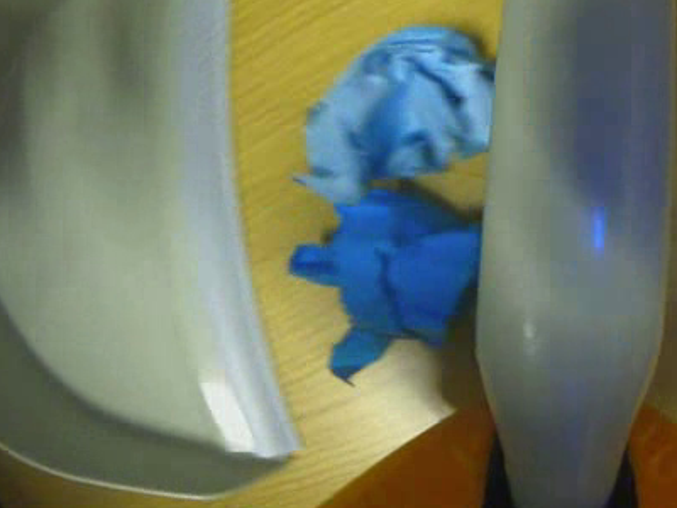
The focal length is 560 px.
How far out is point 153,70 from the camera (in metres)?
0.17

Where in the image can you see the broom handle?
(576, 183)

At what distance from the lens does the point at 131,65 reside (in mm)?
175

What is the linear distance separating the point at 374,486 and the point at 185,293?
105mm

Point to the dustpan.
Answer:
[77, 200]

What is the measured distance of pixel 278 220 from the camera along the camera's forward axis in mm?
159

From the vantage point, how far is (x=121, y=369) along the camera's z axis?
0.21m

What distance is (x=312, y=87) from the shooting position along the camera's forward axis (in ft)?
0.48

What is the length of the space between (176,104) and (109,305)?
91 mm

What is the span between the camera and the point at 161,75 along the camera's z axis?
171 millimetres

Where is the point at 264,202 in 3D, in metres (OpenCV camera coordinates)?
(-0.022, -0.016, 0.160)

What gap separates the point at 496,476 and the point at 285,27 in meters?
0.14

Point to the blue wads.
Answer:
[398,200]

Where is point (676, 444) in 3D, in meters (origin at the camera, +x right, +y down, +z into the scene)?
(0.070, 0.053, 0.099)

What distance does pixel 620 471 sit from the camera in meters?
0.10

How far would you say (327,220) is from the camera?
0.15 meters
